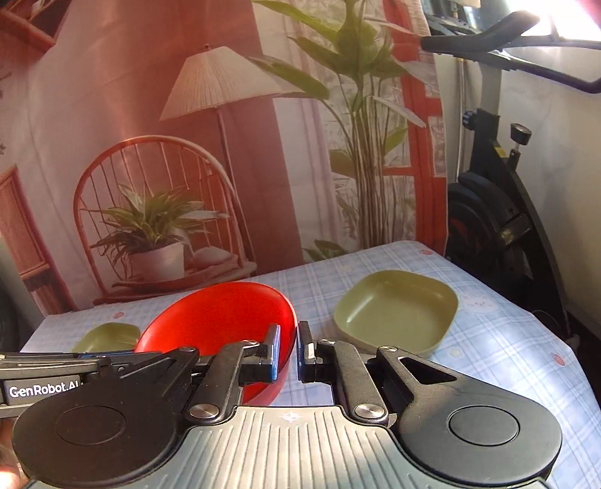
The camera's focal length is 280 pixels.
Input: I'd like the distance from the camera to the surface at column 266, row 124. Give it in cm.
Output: 50.5 cm
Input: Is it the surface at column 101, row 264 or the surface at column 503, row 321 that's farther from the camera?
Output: The surface at column 101, row 264
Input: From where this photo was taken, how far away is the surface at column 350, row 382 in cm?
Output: 6.9 cm
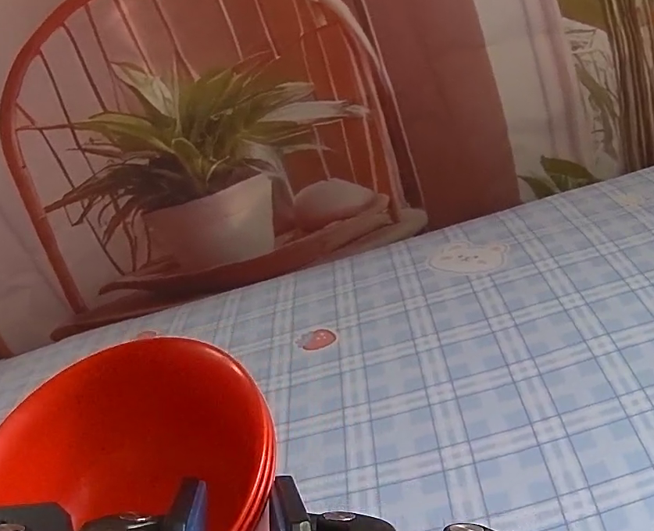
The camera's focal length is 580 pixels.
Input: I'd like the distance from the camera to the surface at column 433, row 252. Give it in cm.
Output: 48.7 cm
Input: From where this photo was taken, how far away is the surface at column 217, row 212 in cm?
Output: 61.6 cm
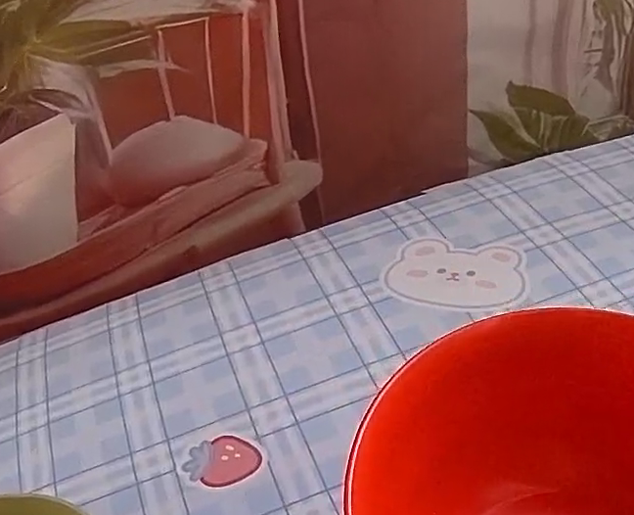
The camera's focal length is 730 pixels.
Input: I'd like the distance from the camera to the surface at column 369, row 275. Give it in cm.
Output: 34.9 cm
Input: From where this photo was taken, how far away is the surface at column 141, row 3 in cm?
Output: 39.3 cm
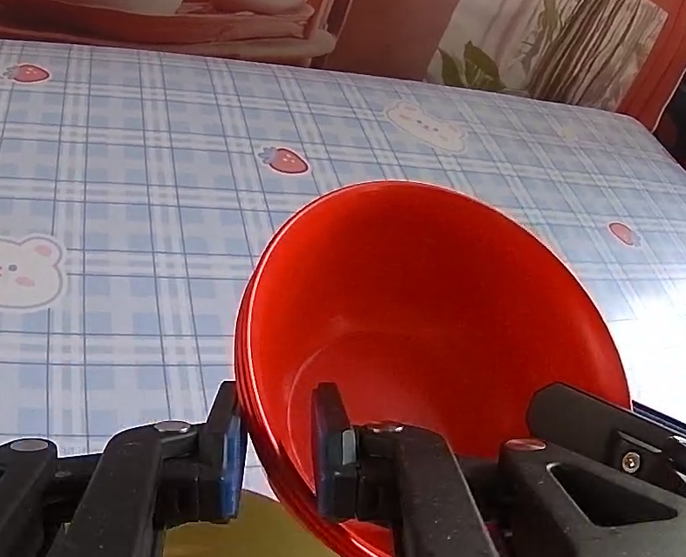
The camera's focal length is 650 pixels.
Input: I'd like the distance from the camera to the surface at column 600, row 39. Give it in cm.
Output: 69.7 cm
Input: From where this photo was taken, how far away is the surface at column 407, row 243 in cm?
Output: 18.5 cm
